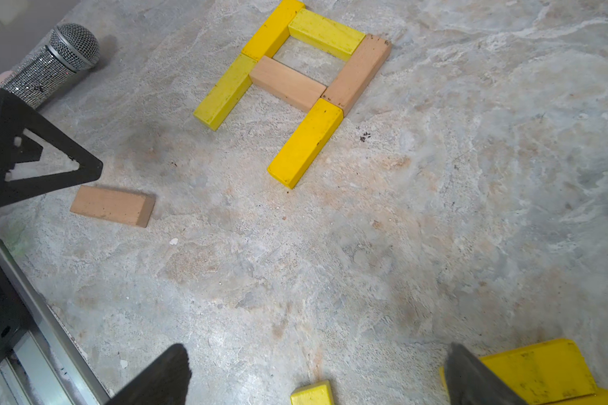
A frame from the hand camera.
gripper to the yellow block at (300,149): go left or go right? Left
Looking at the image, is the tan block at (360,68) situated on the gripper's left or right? Right
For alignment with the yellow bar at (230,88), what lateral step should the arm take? 0.096 m to the left
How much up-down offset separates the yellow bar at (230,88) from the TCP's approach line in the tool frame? 0.053 m up
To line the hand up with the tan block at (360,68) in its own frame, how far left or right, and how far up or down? 0.049 m to the right, 0.074 m up
